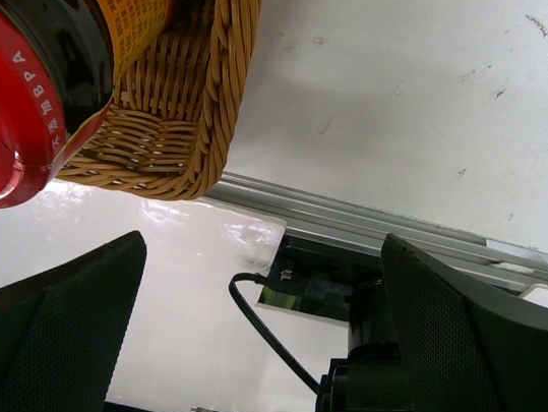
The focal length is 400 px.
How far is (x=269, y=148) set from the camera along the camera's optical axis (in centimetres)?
25.7

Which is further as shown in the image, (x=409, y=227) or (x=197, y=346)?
(x=197, y=346)

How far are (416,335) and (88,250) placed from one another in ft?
1.095

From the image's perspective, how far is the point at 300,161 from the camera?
0.261 m

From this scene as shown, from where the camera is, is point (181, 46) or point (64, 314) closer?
point (64, 314)

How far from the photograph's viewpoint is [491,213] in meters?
0.269

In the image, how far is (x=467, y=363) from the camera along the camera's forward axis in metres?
0.082

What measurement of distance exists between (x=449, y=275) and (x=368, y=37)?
14.0 cm

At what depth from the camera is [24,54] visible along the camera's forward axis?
0.074m

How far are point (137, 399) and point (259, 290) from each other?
0.472 metres

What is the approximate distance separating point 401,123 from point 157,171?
14.1 cm

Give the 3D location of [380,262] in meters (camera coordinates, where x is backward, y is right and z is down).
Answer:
(-0.319, 0.086, 0.045)

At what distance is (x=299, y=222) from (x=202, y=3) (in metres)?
0.170

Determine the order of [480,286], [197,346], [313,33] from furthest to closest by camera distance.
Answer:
[197,346] > [313,33] > [480,286]

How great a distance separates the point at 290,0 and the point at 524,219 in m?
0.212

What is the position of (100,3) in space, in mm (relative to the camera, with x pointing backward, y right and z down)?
(-101, -45, -52)

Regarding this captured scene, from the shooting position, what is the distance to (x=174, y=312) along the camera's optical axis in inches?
17.24

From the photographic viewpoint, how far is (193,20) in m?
0.196

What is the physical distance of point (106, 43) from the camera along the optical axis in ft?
0.331

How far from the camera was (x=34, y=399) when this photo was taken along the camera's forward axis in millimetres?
85

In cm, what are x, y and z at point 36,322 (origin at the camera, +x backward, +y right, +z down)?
(-8.5, -5.1, 2.5)

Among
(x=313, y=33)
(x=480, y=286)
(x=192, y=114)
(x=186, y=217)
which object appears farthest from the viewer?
(x=186, y=217)

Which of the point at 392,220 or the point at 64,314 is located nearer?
the point at 64,314
